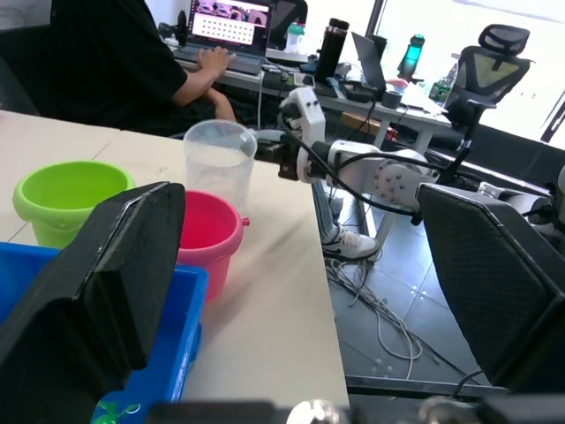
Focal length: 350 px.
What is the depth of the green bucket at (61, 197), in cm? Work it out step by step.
Actual span: about 10.3 cm
Edge pixels: (32, 223), (102, 162)
Span in pixels = sqrt((102 - 32)^2 + (223 - 162)^2) = 93 px
Distance = focal length * actual span / span in pixels = 350 * 10.3 / 93 = 38.8 cm
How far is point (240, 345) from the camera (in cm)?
34.8
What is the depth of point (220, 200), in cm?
39.2
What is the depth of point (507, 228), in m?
0.068
